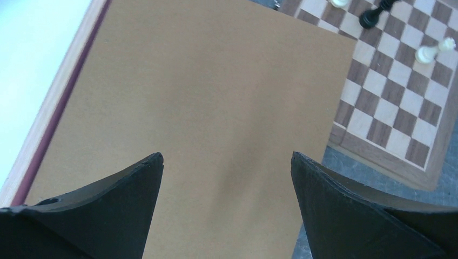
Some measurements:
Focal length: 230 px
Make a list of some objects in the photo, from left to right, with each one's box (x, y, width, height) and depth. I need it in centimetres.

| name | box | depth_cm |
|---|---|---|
| brown cardboard sheet | [26, 0, 328, 258] | 28.2 |
| wooden chessboard | [280, 0, 178, 190] | 30.6 |
| black chess piece | [359, 0, 40, 29] | 30.9 |
| white chess piece | [415, 37, 41, 27] | 31.3 |

